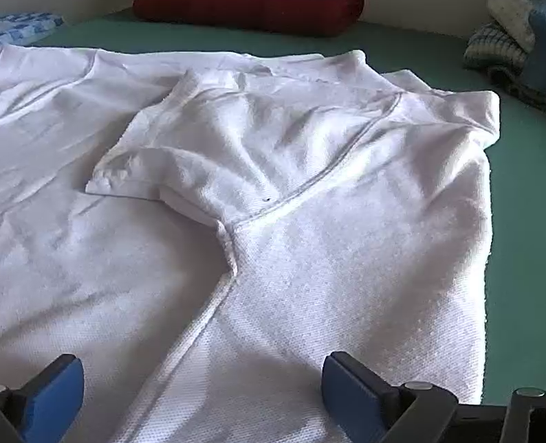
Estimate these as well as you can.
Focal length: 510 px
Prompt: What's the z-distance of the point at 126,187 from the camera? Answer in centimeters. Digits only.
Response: 23.5

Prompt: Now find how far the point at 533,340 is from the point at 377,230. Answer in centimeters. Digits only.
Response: 8.0

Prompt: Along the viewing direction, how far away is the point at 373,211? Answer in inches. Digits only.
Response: 8.8

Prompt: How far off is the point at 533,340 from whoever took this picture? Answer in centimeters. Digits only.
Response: 17.3

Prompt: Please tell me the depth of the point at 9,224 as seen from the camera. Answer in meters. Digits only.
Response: 0.213

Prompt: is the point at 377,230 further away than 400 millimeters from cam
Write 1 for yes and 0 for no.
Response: 0

